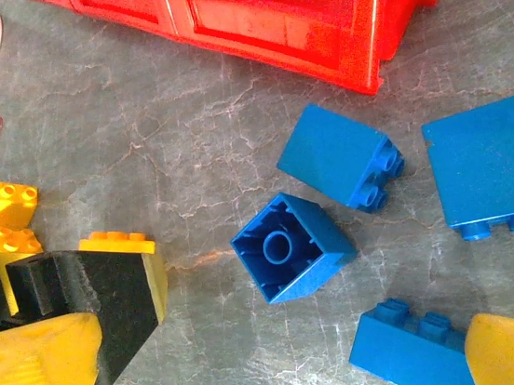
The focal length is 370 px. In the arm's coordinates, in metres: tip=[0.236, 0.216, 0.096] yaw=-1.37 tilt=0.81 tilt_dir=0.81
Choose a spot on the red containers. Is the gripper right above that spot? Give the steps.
Red containers: pixel (288, 32)
Where the gripper would land: (377, 302)
Error right in the picture ≈ -0.022 m
Error up in the picture ≈ 0.117 m
Picture right, in the arm's axes = (cos(yaw), sin(yaw)) = (cos(-1.37), sin(-1.37)) = (0.199, -0.980)
Picture up, in the arm's axes = (-sin(yaw), cos(yaw)) = (0.980, 0.199)
Move = error right × picture right + error up × picture up = -0.022 × (0.199, -0.980) + 0.117 × (0.980, 0.199) = (0.110, 0.045) m
Goal = tip + move = (0.236, 0.216) + (0.110, 0.045) = (0.346, 0.261) m
Length of the move = √(0.110² + 0.045²) = 0.119 m
Lined up (within 0.02 m)? 0.119 ≥ 0.02, so no
